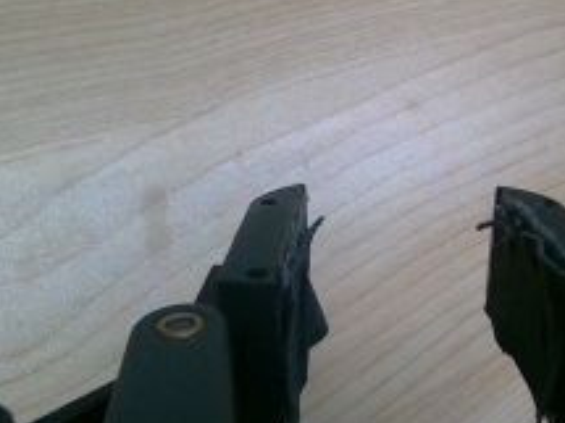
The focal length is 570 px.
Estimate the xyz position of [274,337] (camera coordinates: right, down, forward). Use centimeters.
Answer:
(-0.1, 1.7, 7.8)

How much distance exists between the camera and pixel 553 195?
166mm

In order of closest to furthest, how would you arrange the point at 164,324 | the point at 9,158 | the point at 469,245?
the point at 164,324 < the point at 9,158 < the point at 469,245

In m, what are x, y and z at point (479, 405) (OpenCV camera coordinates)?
(0.051, 0.050, 0.141)

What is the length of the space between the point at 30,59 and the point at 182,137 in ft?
0.126

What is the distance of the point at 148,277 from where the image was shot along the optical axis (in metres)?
0.131

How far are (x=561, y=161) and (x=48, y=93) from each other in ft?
0.474

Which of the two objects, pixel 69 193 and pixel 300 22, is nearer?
pixel 69 193

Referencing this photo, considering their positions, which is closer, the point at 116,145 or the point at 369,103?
the point at 116,145

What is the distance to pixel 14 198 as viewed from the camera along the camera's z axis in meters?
0.130

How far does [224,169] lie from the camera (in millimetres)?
143

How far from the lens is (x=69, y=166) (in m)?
0.135

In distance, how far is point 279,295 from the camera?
78mm

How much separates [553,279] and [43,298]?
0.101m

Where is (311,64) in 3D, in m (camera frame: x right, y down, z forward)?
(0.008, -0.040, 0.158)

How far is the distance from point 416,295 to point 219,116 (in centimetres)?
6.8

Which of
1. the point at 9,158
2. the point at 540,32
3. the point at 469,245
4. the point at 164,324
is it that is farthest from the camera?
the point at 540,32

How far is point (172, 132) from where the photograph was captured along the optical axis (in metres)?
0.143

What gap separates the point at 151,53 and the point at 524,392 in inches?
5.14

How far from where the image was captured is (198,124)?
14.5 centimetres

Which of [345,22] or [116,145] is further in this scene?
[345,22]

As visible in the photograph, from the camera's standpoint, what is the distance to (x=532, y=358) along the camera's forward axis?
8.5 cm

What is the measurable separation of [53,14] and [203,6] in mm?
36
